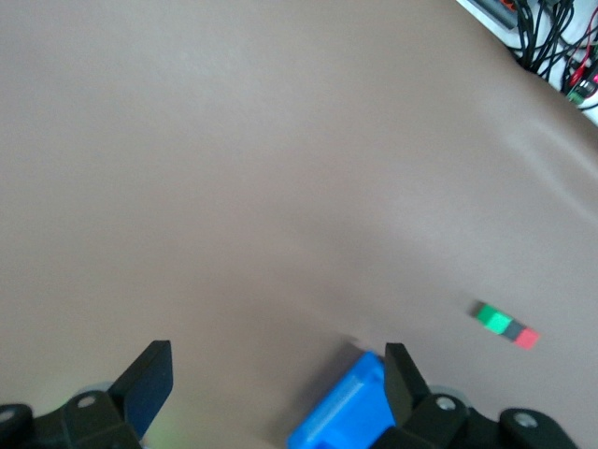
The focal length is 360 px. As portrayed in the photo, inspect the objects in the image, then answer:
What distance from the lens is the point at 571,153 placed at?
0.594m

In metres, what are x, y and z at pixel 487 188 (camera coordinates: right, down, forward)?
(0.321, -0.069, 0.624)

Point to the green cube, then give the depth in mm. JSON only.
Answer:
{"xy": [495, 321], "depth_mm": 650}

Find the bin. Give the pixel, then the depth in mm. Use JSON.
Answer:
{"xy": [341, 412], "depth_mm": 635}

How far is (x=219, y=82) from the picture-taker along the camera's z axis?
1.852 ft

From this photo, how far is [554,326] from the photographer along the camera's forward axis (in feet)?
2.240

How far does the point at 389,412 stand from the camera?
707mm

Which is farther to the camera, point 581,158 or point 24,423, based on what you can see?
point 581,158

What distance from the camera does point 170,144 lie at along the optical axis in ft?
1.921

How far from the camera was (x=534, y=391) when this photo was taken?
2.337ft

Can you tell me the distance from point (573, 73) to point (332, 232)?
1.428 ft

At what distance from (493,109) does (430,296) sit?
0.335 metres

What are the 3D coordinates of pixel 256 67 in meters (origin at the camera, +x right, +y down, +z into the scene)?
(-0.070, -0.249, 0.560)

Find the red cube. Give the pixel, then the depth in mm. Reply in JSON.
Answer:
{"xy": [527, 338], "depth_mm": 672}

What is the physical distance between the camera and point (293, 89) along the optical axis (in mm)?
569

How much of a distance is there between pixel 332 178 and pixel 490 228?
299 mm

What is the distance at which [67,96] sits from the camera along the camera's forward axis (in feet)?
1.849

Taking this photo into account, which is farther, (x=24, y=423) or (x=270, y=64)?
(x=270, y=64)

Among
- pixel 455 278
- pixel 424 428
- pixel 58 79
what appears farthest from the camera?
pixel 455 278

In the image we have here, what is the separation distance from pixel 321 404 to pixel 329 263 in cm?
27.4
